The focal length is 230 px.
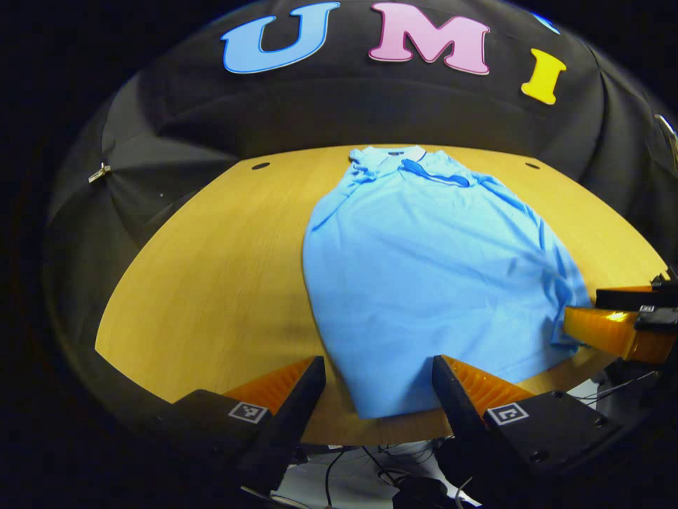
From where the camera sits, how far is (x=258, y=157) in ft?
2.135

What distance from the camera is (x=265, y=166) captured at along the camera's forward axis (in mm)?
543

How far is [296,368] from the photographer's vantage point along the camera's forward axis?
0.118 meters

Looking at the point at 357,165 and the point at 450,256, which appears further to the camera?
the point at 357,165

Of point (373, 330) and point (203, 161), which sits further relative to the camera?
point (203, 161)

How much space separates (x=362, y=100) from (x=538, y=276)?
2.030ft

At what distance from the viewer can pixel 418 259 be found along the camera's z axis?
0.709 feet

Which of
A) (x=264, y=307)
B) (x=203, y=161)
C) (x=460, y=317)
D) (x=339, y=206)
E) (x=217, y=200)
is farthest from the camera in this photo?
(x=203, y=161)

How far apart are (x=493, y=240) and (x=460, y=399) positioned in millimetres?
220

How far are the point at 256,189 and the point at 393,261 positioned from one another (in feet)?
1.116

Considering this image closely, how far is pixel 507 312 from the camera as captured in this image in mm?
151

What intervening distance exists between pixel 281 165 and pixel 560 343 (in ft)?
2.120

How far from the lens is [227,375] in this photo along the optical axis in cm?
13.8

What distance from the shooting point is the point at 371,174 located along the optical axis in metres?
0.370

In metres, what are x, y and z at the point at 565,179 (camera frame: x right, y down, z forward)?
(0.698, -0.291, 0.403)

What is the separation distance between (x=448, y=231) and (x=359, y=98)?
1.701 ft

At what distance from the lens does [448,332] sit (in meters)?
0.149

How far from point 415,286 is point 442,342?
63mm

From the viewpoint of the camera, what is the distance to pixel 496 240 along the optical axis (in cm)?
22.2

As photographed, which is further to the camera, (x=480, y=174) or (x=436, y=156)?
(x=436, y=156)

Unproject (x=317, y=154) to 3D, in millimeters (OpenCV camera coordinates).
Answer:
(-70, -309, 566)

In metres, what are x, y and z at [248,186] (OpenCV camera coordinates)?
(-0.198, -0.161, 0.438)

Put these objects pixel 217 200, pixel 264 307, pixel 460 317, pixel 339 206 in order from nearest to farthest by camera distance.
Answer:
pixel 460 317 → pixel 264 307 → pixel 339 206 → pixel 217 200
